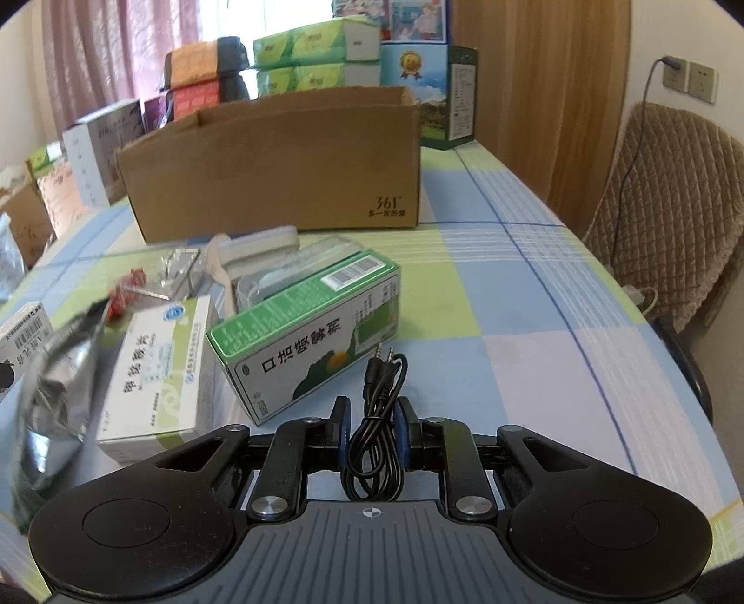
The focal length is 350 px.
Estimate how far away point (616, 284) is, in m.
0.279
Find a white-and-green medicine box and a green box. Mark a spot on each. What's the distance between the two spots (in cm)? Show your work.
White-and-green medicine box: at (161, 367), depth ≈ 18.9 cm
Green box: at (307, 330), depth ≈ 17.6 cm
Difference in the image plane ≈ 10.3 cm
Depth difference = 18.9 − 17.6 = 1.3 cm
Straight-line distance = √(difference in the image plane² + depth difference²) = √(10.3² + 1.3²) = 10.4 cm
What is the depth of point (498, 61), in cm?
57.4
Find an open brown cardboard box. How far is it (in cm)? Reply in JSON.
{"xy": [279, 163], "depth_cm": 30.1}
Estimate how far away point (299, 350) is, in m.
0.179
